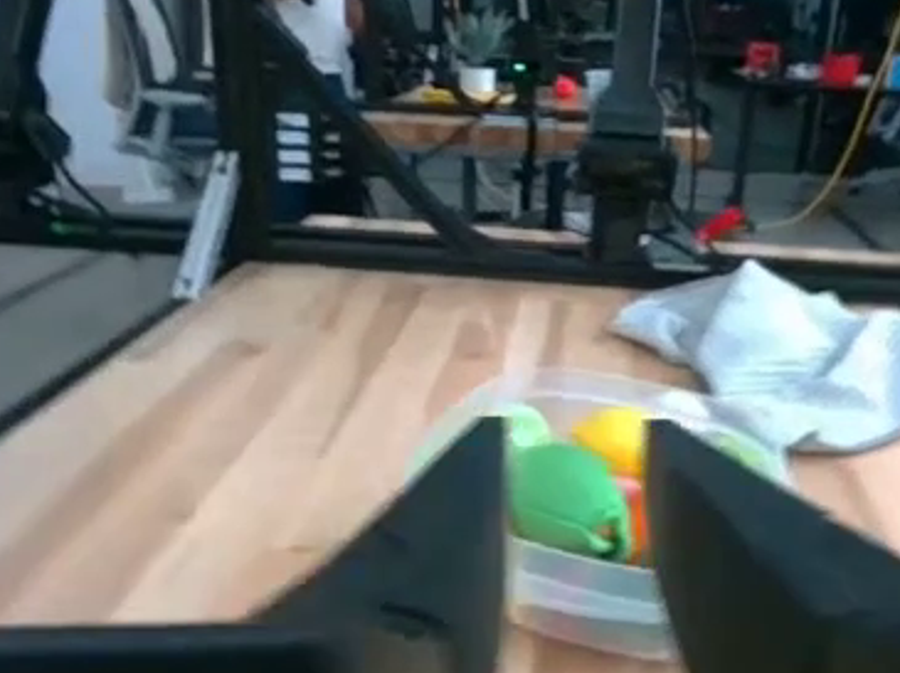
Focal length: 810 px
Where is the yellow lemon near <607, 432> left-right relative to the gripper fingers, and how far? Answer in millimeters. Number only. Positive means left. -34
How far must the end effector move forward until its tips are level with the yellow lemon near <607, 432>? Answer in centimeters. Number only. 27.7
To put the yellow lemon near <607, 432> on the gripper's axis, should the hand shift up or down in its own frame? down
